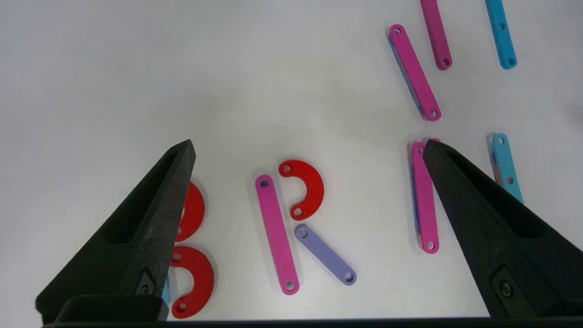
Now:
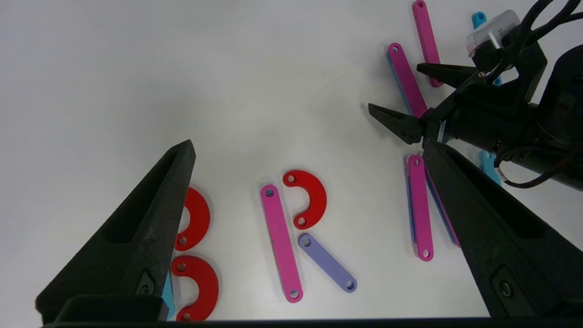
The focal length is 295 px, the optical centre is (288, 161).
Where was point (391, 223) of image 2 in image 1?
[392, 214]
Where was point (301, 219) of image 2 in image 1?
[298, 210]
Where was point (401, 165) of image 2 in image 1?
[404, 153]
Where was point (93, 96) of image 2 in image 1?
[89, 89]
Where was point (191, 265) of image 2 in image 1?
[187, 256]
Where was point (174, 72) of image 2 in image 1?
[168, 63]
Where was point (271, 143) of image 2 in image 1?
[266, 133]
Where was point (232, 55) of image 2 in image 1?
[226, 44]
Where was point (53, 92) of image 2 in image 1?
[50, 87]
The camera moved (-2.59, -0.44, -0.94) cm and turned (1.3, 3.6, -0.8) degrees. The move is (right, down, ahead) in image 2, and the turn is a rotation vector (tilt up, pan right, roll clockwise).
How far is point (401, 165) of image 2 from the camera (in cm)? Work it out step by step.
Same point in image 1: (404, 153)
Lens distortion: small
Without the rotation = (404, 153) rotated by (-1.3, -3.6, 0.8) degrees = (383, 161)
Shift in x = 383 − 401 = -18 px
Pixels from centre = 383 − 288 = 95 px
Depth = (focal length × move right − pixels from centre × move ahead) ÷ shift = (295 × (-2.59) − 95 × (-0.94)) ÷ (-18) = (-764.05 − (-89.3)) ÷ (-18) = -674.75 ÷ (-18) = 37.5 cm
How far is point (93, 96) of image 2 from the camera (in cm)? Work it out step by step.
Same point in image 1: (89, 89)
Lens distortion: small
Without the rotation = (89, 89) rotated by (-1.3, -3.6, 0.8) degrees = (63, 90)
Shift in x = 63 − 93 = -30 px
Pixels from centre = 63 − 288 = -225 px
Depth = (focal length × move right − pixels from centre × move ahead) ÷ shift = (295 × (-2.59) − (-225) × (-0.94)) ÷ (-30) = (-764.05 − 211.5) ÷ (-30) = -975.55 ÷ (-30) = 32.5 cm
